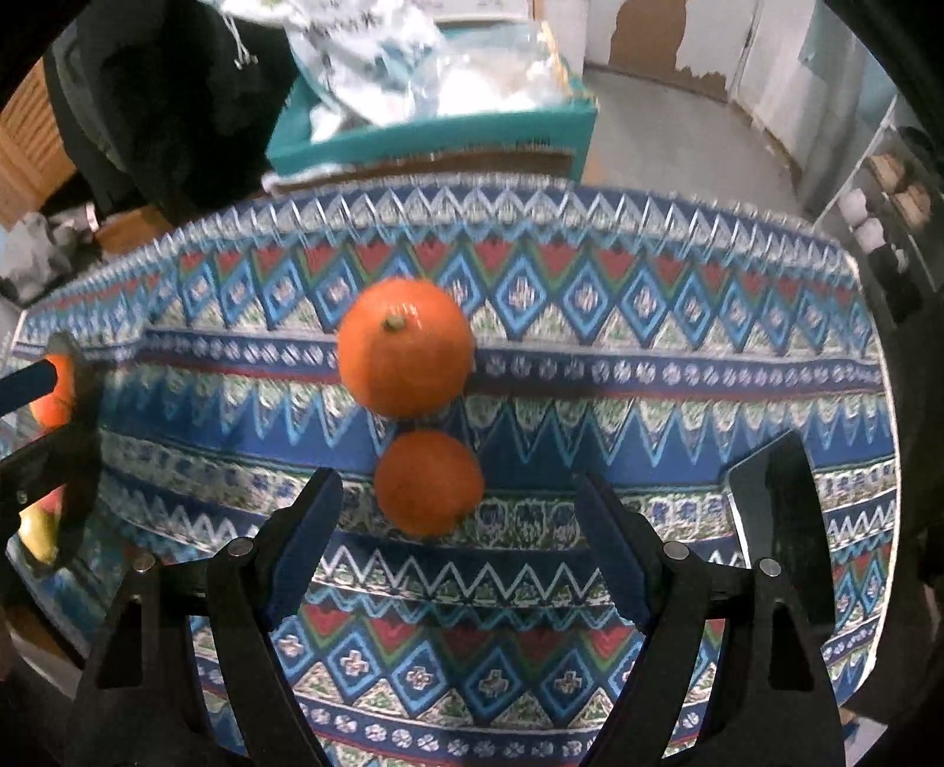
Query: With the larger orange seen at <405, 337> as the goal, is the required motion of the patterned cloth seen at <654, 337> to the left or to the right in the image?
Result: left
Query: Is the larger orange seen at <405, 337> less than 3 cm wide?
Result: Nope.
